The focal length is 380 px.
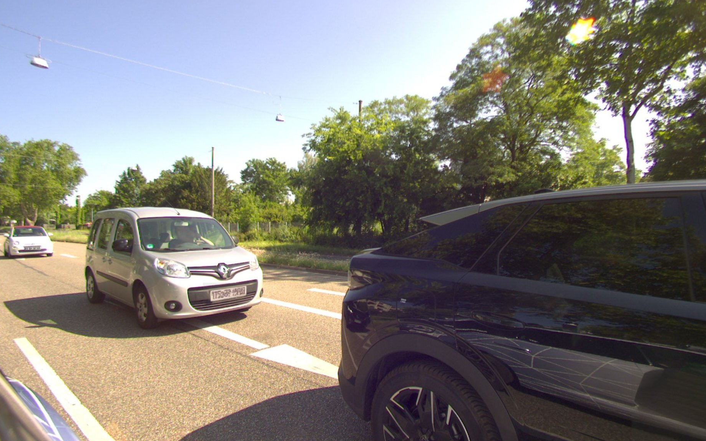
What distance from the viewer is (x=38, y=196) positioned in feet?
239

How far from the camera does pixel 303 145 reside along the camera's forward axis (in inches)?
1033

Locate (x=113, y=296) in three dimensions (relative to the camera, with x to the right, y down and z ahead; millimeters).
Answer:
(-4868, 1504, 7728)

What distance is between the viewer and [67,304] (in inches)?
277

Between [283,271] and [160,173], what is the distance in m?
53.4

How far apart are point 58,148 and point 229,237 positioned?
90.1 m

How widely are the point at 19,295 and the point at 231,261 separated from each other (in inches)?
233

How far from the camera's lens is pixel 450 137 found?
18.4 m

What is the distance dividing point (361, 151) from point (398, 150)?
221 centimetres

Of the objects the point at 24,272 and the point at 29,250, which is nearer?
the point at 24,272

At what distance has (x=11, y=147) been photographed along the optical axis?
7287 centimetres

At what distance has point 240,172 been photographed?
206 feet

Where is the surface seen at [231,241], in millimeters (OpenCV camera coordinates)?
(-2188, 368, 6879)

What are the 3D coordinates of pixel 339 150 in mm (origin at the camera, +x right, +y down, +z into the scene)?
(-715, -3716, 21032)

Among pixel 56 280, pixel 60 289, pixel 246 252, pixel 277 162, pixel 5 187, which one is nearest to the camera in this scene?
pixel 246 252

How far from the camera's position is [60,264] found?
14.8 metres

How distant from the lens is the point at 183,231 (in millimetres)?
7070

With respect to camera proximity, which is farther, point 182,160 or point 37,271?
point 182,160

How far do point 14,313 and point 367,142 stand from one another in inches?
684

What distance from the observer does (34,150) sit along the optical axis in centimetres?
7434

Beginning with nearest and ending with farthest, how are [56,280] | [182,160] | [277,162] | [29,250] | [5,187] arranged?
1. [56,280]
2. [29,250]
3. [182,160]
4. [277,162]
5. [5,187]

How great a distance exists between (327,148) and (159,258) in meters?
19.1

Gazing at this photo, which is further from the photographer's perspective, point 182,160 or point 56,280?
point 182,160
